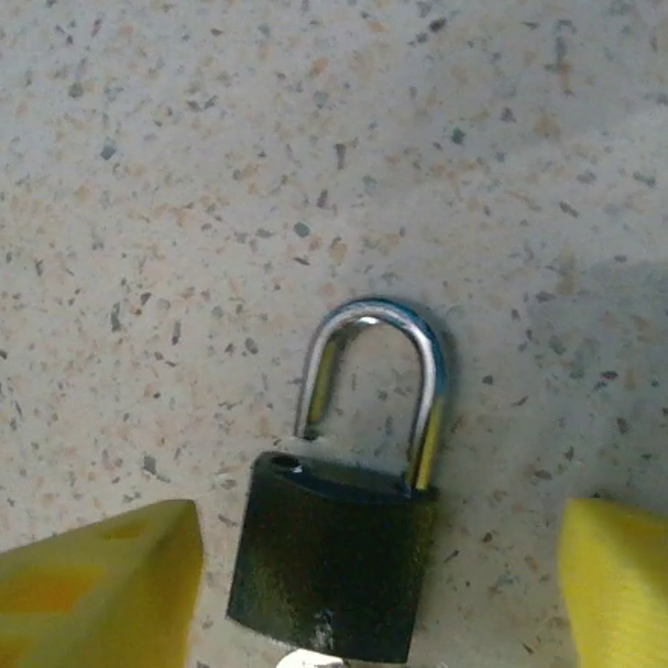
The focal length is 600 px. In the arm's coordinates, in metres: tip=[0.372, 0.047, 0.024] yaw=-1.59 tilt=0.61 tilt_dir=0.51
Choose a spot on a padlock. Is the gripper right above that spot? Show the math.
Padlock: pixel (331, 554)
Going straight down, the gripper lands at: (381, 528)
Offset right in the picture ≈ -0.008 m
Offset up in the picture ≈ -0.004 m
Picture right, in the arm's axes = (cos(yaw), sin(yaw)) = (cos(-1.59), sin(-1.59)) = (-0.019, -1.000)
Picture up, in the arm's axes = (-sin(yaw), cos(yaw)) = (1.000, -0.019)
Move = offset right × picture right + offset up × picture up = -0.008 × (-0.019, -1.000) + (-0.004) × (1.000, -0.019) = (-0.004, 0.008) m
Target = tip + move = (0.372, 0.047) + (-0.004, 0.008) = (0.368, 0.055) m
Length of the move = √((-0.004)² + 0.008²) = 0.009 m
Lined up (within 0.02 m)? 0.009 < 0.02, so yes
